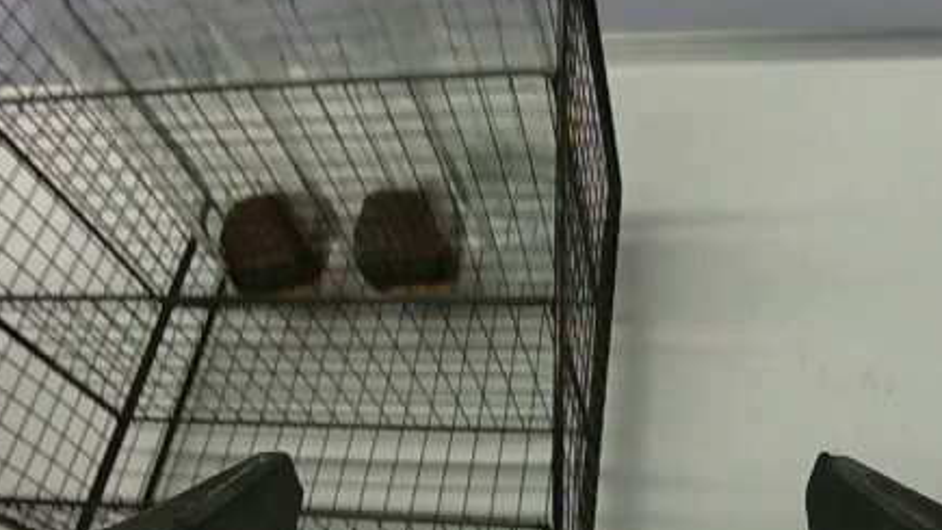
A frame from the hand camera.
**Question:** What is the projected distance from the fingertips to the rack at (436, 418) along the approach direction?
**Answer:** 7.5 inches

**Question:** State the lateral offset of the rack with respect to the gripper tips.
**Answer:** left: 2.4 inches

